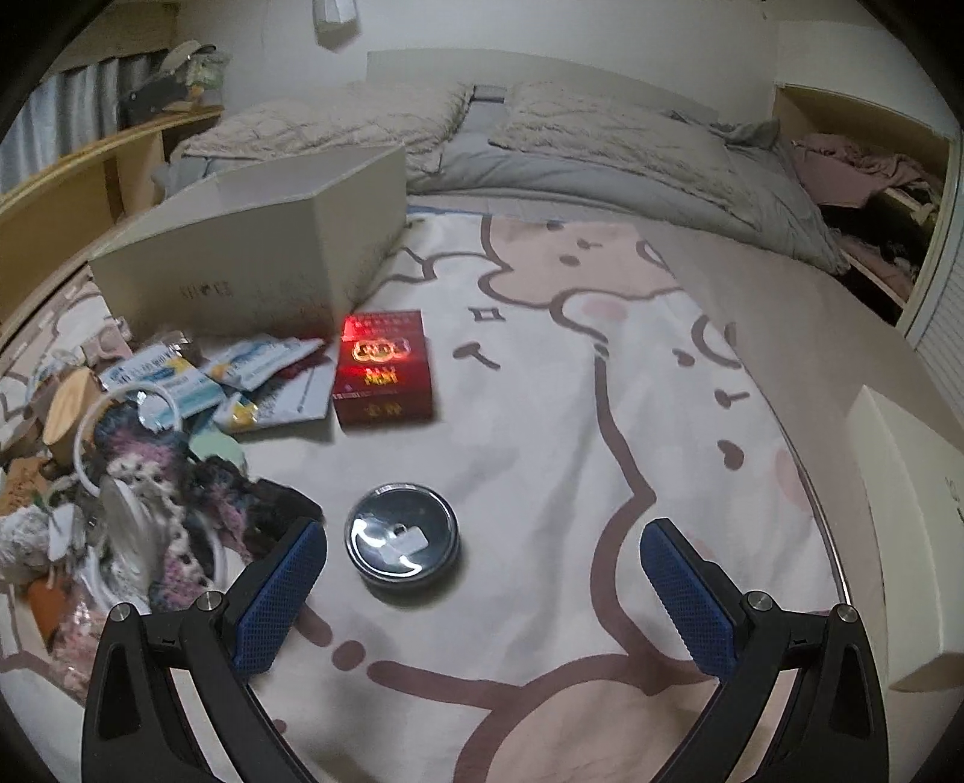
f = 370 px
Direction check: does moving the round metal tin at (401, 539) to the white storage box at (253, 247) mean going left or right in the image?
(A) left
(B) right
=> A
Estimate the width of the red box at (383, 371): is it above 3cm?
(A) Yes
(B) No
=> A
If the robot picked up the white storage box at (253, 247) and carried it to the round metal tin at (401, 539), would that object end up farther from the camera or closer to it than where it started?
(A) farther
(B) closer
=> B
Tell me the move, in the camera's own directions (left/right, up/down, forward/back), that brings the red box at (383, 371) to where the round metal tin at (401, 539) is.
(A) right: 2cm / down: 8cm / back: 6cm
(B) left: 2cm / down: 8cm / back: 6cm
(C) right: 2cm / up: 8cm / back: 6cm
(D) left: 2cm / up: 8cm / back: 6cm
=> A
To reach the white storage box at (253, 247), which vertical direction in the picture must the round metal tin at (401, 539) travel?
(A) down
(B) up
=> B
